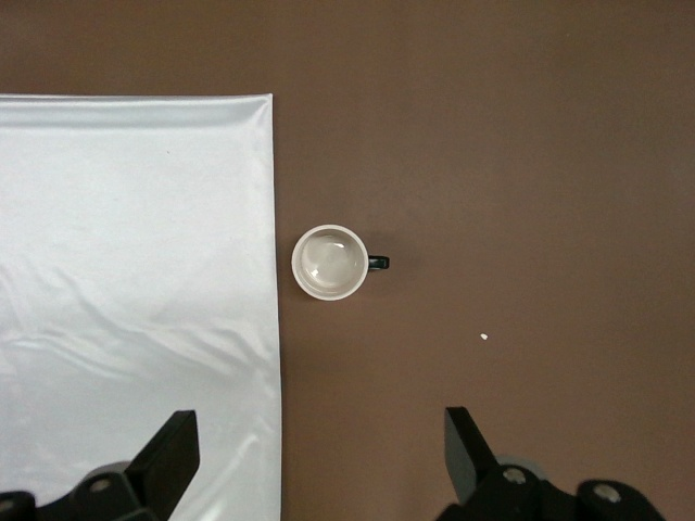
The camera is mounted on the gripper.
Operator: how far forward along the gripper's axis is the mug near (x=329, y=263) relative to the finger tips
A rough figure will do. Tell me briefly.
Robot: The mug near (x=329, y=263): 17 in.
